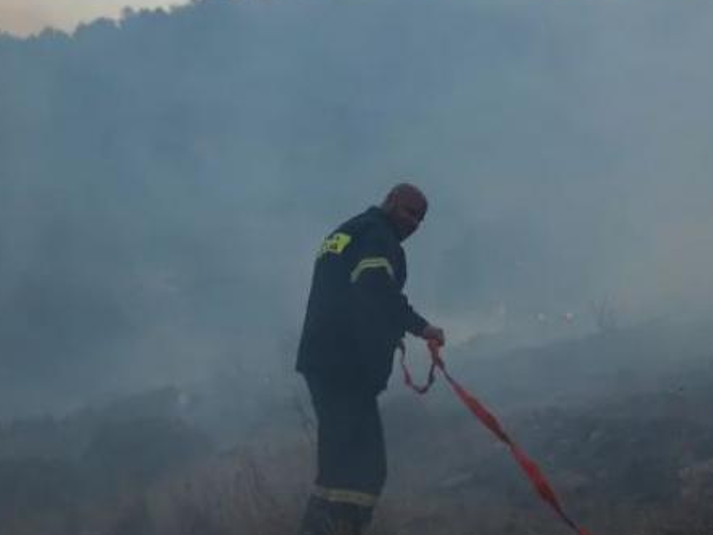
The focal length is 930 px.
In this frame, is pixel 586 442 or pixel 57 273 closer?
pixel 586 442

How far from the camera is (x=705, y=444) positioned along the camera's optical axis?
7123mm

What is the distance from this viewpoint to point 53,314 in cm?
2634

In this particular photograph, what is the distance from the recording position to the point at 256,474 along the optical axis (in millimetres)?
7010

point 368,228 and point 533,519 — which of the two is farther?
point 533,519

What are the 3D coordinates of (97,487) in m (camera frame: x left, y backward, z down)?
(2.95, -11.16, 2.52)

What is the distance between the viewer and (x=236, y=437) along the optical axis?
13738mm

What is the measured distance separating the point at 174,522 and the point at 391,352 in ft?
14.1

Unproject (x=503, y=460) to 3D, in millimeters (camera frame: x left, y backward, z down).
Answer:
(-1325, -8363, 1722)

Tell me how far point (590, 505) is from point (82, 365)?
71.7 feet

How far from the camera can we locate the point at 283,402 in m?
15.4

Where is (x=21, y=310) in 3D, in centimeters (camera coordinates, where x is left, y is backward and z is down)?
(898, -2613, 114)

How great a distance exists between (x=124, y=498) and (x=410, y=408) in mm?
3375

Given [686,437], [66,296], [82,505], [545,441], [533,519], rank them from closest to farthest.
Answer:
[533,519], [686,437], [545,441], [82,505], [66,296]

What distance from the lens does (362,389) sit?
15.8 ft

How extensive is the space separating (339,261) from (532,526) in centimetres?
229

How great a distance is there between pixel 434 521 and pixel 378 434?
2012 millimetres

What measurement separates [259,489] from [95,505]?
4.14 meters

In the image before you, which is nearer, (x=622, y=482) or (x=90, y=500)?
(x=622, y=482)

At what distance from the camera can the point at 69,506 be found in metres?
10.1

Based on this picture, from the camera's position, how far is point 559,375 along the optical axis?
16.3m

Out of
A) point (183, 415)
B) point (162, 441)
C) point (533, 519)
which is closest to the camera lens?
point (533, 519)

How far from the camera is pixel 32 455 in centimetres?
1329
